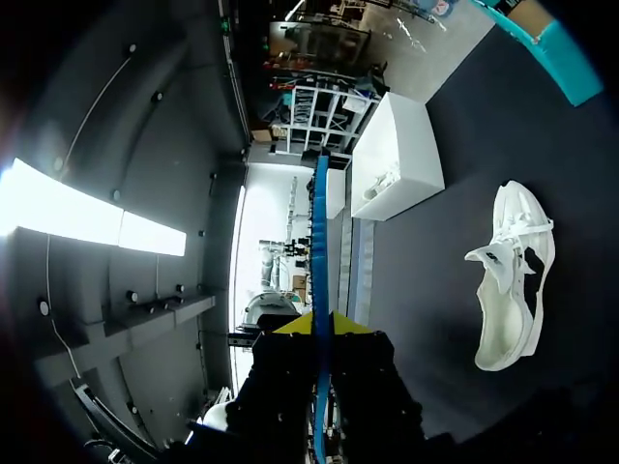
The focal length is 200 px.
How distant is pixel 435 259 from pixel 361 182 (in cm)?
44.3

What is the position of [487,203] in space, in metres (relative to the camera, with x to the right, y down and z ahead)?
(0.325, -0.068, 0.302)

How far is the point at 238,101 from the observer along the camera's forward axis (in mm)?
3256

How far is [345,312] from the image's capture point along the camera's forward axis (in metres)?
1.214

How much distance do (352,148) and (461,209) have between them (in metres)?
4.416

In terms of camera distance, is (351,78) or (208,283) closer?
(351,78)

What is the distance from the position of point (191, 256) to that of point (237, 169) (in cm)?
242.3

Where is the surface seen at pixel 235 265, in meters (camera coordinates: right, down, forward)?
(-2.088, 0.648, 4.451)

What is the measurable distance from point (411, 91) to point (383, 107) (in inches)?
79.89

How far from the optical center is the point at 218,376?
379.6 centimetres

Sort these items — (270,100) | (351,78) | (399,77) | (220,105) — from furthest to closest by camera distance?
(220,105) → (270,100) → (351,78) → (399,77)

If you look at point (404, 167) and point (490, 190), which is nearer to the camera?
point (490, 190)

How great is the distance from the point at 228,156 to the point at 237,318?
4129 millimetres

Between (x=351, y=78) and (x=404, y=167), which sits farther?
(x=351, y=78)

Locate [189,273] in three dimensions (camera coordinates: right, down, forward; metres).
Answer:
(-2.901, 0.757, 3.633)

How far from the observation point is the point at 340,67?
2.502 m

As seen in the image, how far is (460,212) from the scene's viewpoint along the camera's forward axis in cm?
38.4

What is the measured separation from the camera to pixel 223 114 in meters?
3.263

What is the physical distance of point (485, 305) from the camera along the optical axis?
0.209 m

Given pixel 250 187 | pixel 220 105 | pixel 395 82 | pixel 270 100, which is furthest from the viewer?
pixel 250 187

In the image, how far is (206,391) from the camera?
3.466 m

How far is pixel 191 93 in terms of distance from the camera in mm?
2404

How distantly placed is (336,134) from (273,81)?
6.706 feet
